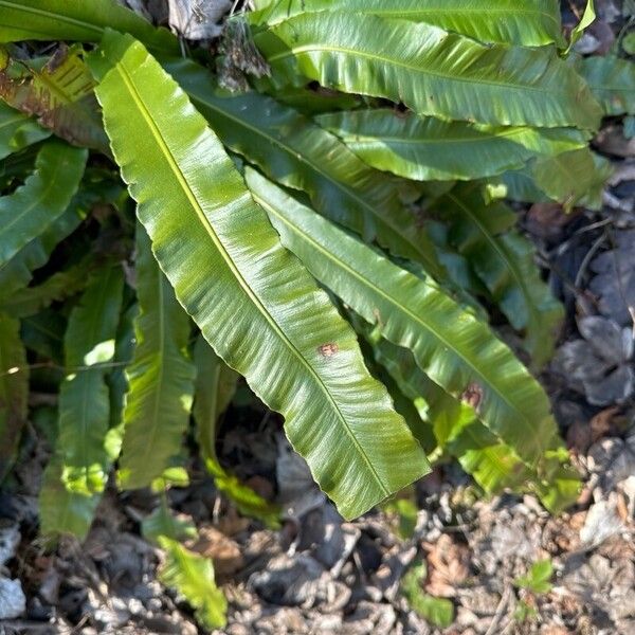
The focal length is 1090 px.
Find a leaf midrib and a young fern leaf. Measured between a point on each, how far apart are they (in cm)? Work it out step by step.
Leaf midrib: pixel (237, 273), depth ≈ 54.2 cm
Young fern leaf: pixel (250, 286), depth ≈ 54.1 cm
Offset across the image ≈ 0.9 cm
Depth offset = 54.2 - 54.1 = 0.1 cm
Distance = √(offset across the image² + depth offset²) = √(0.9² + 0.1²) = 0.9 cm
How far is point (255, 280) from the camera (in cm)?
54.0
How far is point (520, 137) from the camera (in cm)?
64.9
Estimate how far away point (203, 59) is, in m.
0.67
